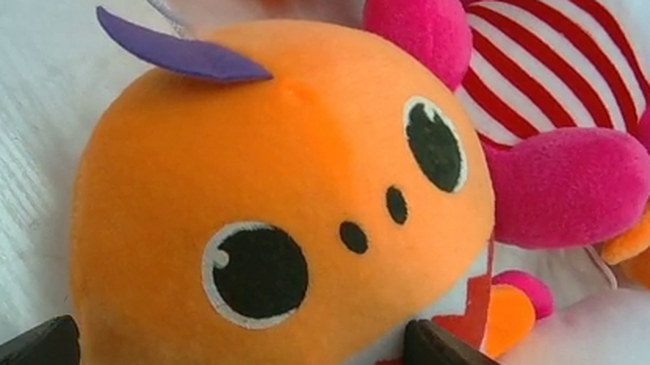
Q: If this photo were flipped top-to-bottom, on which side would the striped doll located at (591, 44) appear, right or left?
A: right
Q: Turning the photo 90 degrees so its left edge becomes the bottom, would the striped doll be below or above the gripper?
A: above
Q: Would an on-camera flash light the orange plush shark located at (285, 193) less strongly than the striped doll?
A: no
